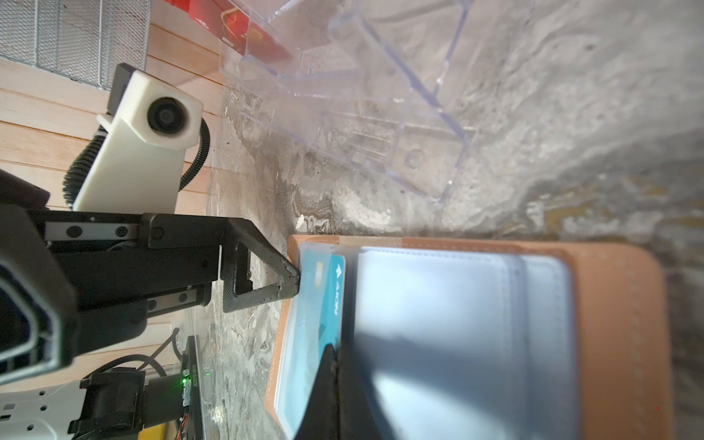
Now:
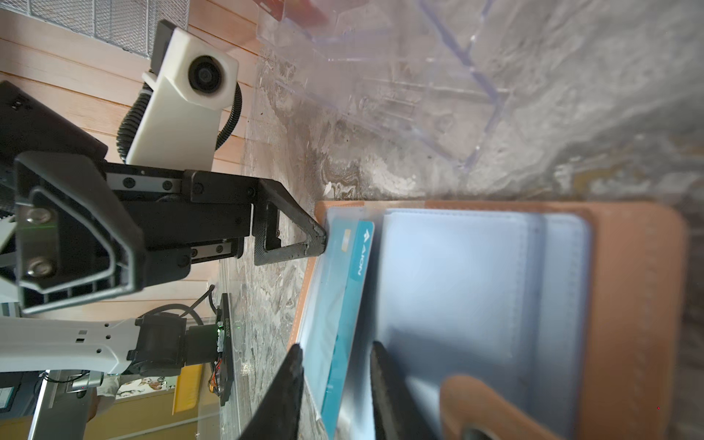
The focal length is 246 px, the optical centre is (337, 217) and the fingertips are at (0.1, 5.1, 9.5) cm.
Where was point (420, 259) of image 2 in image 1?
[402, 300]
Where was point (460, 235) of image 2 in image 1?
[440, 277]
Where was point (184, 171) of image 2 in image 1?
[143, 215]
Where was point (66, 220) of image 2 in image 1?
out of view
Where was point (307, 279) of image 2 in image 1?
[282, 321]
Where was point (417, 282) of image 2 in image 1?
[399, 323]
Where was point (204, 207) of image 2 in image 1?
[164, 253]
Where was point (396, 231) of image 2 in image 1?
[373, 271]
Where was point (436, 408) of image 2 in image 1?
out of view
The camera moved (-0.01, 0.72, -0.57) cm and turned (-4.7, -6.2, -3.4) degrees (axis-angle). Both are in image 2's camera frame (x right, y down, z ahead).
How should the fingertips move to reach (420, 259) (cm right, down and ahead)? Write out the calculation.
Same point in image 1: (402, 300)
Lens distortion: small, but non-square pixels can throw off triangulation
Estimated depth ~ 8.9 cm
Right of the camera = (x - centre x) * depth / focal length = (420 - 337) * 8.9 / 246 = 3.0 cm
Down from the camera = (y - centre y) * depth / focal length = (259 - 217) * 8.9 / 246 = 1.5 cm
Offset = (right, down, depth) - fingertips = (3.0, 1.5, 8.9) - (0.1, 5.1, 9.5) = (2.9, -3.6, -0.6) cm
Between the fingers? no
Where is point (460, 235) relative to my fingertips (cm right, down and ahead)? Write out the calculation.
Same point in image 1: (440, 277)
Lens distortion: small, but non-square pixels can throw off triangulation
Estimated depth ~ 7.7 cm
Right of the camera = (x - centre x) * depth / focal length = (460 - 337) * 7.7 / 246 = 3.9 cm
Down from the camera = (y - centre y) * depth / focal length = (235 - 217) * 7.7 / 246 = 0.6 cm
Offset = (right, down, depth) - fingertips = (3.9, 0.6, 7.7) - (0.1, 5.1, 9.5) = (3.8, -4.5, -1.8) cm
Between the fingers? no
